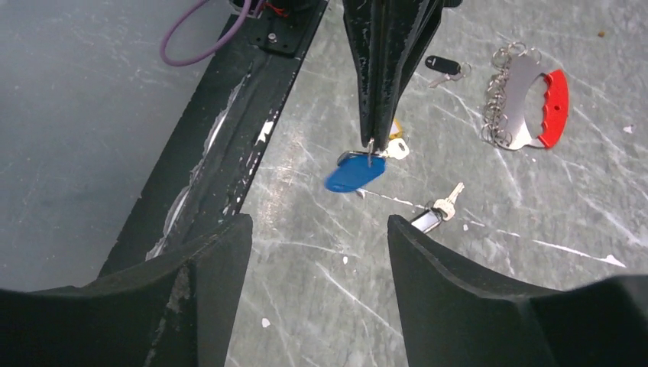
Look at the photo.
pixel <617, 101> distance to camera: 17.1 in.
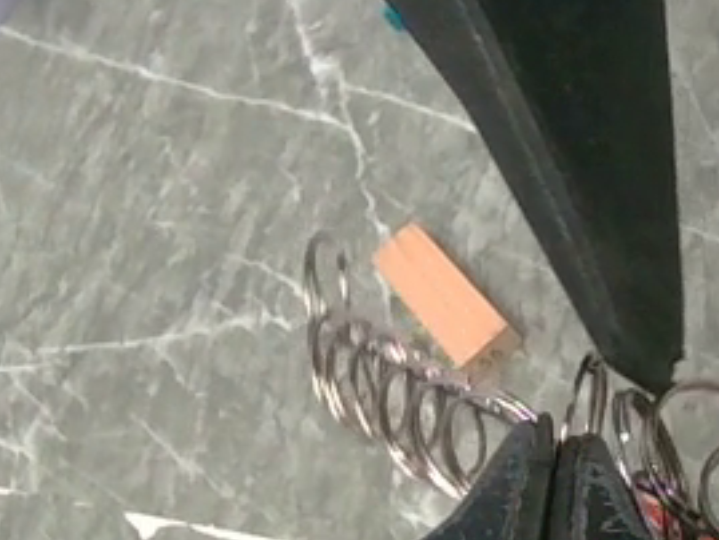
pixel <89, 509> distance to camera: 20.2 in.
